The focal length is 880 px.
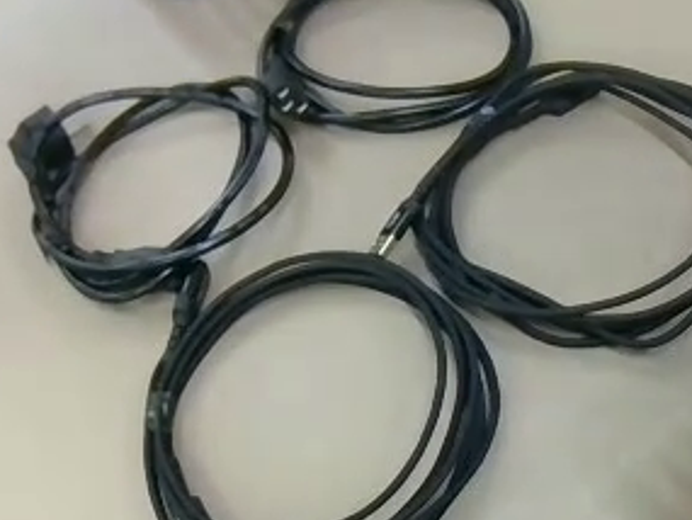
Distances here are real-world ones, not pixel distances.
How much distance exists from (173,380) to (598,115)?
0.871 ft

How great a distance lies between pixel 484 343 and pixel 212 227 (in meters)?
0.166

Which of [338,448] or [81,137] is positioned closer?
[338,448]

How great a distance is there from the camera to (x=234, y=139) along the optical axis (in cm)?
51.8

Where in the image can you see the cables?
[154, 428]

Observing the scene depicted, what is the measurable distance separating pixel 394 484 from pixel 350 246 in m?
0.136

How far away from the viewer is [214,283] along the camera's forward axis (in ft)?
1.522

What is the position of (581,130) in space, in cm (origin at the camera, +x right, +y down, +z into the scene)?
(12.6, -7.3, 46.3)

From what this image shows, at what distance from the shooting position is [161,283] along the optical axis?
463 millimetres

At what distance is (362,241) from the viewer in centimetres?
45.6

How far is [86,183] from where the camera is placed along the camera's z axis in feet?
1.734

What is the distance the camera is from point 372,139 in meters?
0.491

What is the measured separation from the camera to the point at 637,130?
45.6 centimetres

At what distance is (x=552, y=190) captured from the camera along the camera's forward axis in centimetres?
44.6

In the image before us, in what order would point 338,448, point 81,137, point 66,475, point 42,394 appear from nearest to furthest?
1. point 338,448
2. point 66,475
3. point 42,394
4. point 81,137

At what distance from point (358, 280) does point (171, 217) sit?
128mm

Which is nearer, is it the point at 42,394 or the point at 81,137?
the point at 42,394

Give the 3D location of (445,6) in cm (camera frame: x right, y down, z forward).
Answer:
(5.9, -16.2, 54.1)
